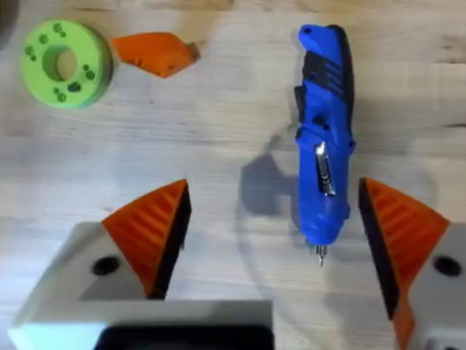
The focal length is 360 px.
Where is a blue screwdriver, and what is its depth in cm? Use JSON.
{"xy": [324, 92], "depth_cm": 31.9}
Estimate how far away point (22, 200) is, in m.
0.399
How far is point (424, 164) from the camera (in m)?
0.353
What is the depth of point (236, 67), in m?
0.363
